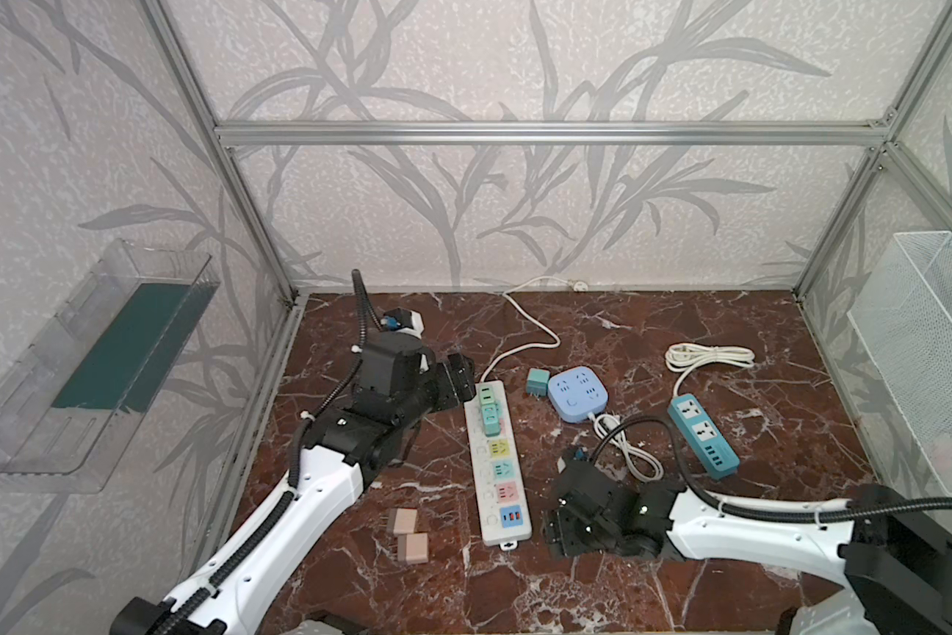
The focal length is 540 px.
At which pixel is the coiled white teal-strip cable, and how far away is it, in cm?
(679, 356), 110.1 cm
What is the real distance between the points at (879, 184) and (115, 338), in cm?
129.9
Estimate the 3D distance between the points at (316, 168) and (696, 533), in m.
0.924
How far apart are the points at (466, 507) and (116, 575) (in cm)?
50.7
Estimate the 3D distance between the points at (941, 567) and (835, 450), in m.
0.579
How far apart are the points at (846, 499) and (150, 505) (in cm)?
94.4
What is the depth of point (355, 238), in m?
1.181
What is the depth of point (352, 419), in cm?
58.0
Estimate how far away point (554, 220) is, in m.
1.152
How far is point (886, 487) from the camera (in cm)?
47.6
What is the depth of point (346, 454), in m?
0.540
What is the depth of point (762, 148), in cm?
102.6
